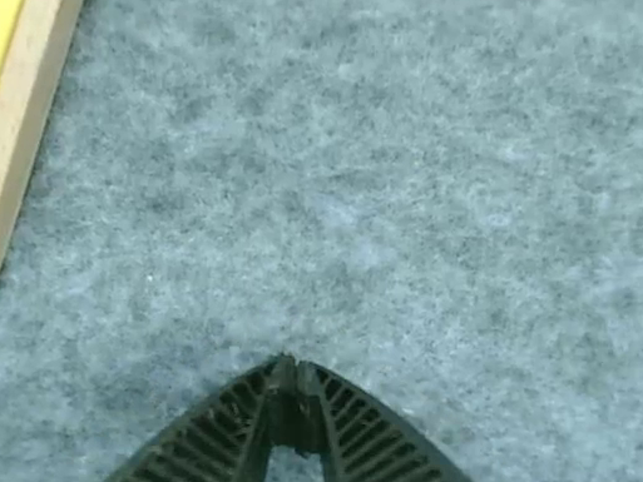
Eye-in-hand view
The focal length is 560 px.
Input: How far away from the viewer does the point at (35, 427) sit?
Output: 13.3 cm.
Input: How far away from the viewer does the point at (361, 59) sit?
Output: 14.7 cm.
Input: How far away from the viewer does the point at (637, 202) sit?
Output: 13.6 cm.
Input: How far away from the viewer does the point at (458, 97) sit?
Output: 14.4 cm.
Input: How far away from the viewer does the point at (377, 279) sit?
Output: 13.6 cm.
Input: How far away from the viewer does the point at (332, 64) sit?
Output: 14.8 cm.
